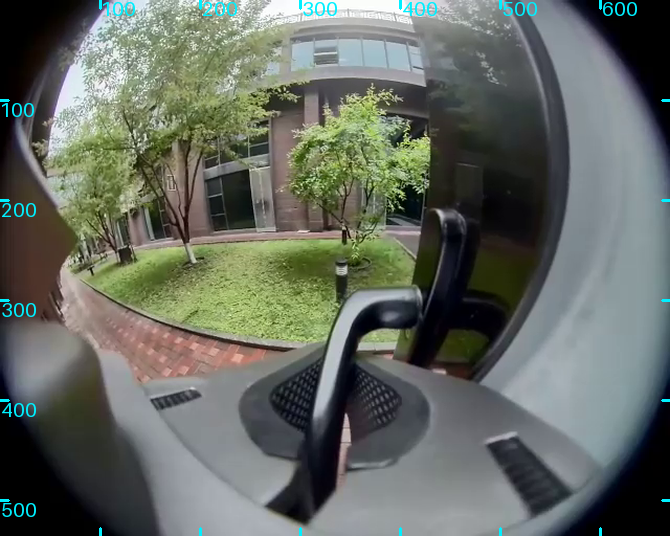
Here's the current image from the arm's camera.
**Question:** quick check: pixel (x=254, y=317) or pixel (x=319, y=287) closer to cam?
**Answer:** Pixel (x=254, y=317)

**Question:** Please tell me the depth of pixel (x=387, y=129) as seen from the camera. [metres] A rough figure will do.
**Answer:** 1.3 m

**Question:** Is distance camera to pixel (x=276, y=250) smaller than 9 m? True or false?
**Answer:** True

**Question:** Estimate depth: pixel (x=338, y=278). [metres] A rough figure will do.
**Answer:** 1.7 m

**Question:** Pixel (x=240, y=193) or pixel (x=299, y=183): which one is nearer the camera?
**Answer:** Pixel (x=299, y=183)

